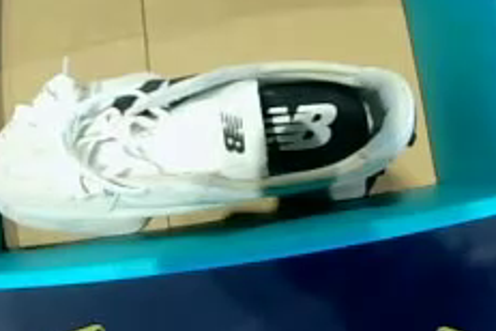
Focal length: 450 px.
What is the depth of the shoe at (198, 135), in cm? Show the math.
Physical span ≈ 7.2 cm
Edge pixels: (195, 75), (202, 208)
Span in the image = sqrt((202 - 195)^2 + (208 - 75)^2) = 133 px
Distance from the camera = focal length * physical span / span in the image = 450 * 7.2 / 133 = 24.4 cm
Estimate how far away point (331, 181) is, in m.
0.246
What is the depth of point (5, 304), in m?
0.328
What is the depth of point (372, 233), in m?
0.202
